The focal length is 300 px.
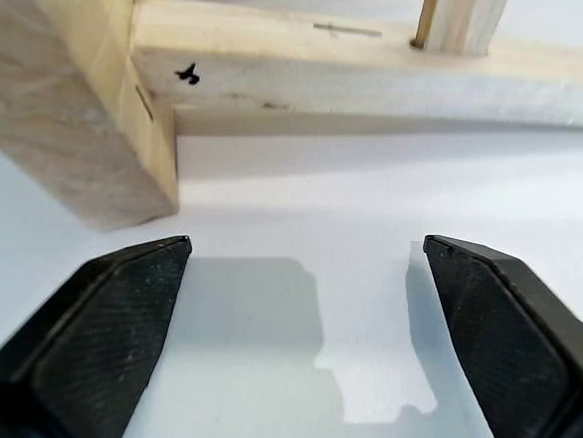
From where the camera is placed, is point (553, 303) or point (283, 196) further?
point (283, 196)

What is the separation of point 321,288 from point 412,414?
0.044 meters

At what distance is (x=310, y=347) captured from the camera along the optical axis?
9.3cm

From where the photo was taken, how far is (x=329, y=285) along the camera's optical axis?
104mm

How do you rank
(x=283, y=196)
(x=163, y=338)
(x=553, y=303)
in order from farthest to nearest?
(x=283, y=196) → (x=163, y=338) → (x=553, y=303)

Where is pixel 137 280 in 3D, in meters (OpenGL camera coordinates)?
(-0.038, -0.015, -0.075)

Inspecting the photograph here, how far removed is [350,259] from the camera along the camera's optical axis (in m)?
0.109

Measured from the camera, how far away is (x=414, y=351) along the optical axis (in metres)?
0.092

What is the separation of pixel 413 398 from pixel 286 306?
4.6cm

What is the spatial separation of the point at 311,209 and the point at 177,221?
0.162 feet

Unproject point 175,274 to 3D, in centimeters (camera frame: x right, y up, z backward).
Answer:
(-3.5, -1.7, -9.2)

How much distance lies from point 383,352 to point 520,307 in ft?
0.150

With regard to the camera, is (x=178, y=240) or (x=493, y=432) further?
(x=178, y=240)

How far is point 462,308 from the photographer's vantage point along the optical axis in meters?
0.079

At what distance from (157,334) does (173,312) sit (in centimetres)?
1.2

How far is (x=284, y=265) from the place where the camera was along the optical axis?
0.107 metres

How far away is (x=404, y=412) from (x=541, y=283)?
0.169ft

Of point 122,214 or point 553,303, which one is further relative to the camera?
point 122,214

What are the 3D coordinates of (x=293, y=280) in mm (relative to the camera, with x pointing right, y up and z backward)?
(1, -21, -105)

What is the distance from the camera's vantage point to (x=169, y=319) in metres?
0.093

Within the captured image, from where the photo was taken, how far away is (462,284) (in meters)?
0.079

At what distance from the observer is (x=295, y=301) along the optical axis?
0.332 feet

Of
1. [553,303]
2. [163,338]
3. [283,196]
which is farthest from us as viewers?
[283,196]
